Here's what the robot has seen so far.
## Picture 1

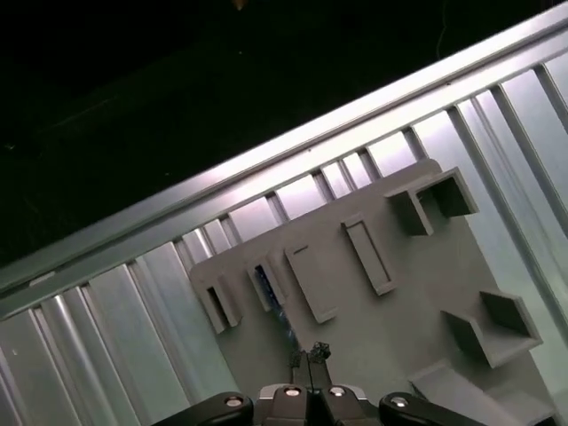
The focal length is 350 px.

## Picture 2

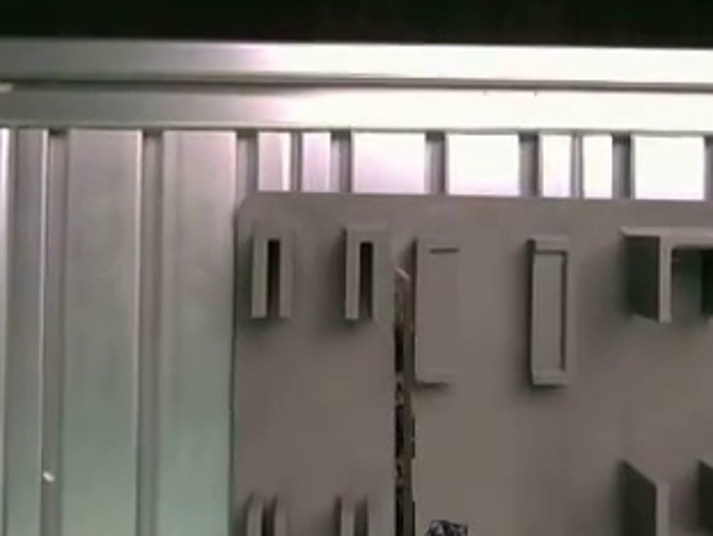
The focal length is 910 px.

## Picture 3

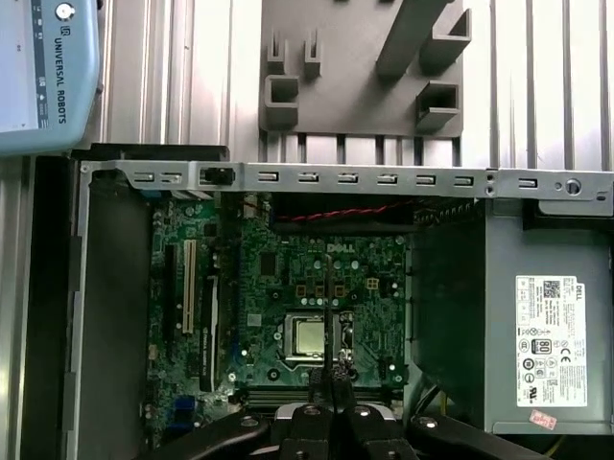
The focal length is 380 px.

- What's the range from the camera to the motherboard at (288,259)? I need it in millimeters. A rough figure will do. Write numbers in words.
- Three hundred sixty-six millimetres
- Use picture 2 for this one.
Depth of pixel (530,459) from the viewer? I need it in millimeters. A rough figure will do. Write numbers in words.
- Three hundred eighty-one millimetres
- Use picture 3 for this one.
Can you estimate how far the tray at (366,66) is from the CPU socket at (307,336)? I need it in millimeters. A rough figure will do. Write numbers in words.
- Two hundred seventy-four millimetres
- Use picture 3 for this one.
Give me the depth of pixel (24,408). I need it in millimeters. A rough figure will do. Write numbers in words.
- Two hundred one millimetres
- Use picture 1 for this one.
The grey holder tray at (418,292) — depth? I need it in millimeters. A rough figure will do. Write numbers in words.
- Two hundred sixty-one millimetres
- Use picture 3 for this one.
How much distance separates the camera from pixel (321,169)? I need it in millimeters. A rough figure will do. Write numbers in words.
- Two hundred eleven millimetres
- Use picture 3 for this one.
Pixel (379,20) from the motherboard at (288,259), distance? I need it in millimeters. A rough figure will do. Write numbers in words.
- Two hundred sixty millimetres
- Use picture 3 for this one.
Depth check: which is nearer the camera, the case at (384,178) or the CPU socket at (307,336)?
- The case
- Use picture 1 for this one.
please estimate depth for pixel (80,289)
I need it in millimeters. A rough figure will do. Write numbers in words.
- Two hundred sixty-seven millimetres
